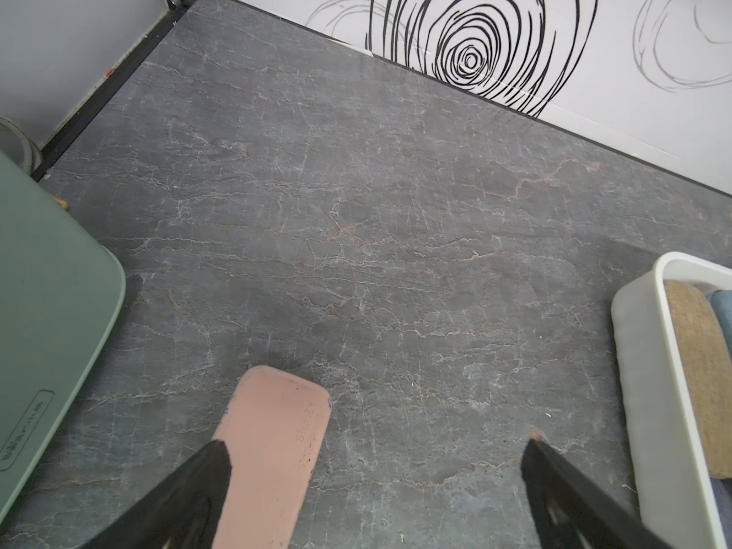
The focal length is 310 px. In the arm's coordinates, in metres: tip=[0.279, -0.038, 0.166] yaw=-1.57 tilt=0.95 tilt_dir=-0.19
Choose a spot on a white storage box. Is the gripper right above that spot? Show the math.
White storage box: pixel (675, 492)
Going straight down, the gripper lands at: (324, 443)
Offset right in the picture ≈ 0.260 m
Offset up in the picture ≈ -0.031 m
Picture right, in the arm's axes = (cos(yaw), sin(yaw)) = (cos(-1.57), sin(-1.57)) = (0.001, -1.000)
Picture up, in the arm's axes = (-sin(yaw), cos(yaw)) = (1.000, 0.001)
Move = offset right · picture right + offset up · picture up = 0.260 · (0.001, -1.000) + (-0.031) · (1.000, 0.001) = (-0.031, -0.260) m
Goal = tip + move = (0.279, -0.038) + (-0.031, -0.260) = (0.248, -0.298) m
Length of the move = √((-0.031)² + (-0.260)²) = 0.262 m
Lined up (within 0.02 m)? 0.262 ≥ 0.02, so no
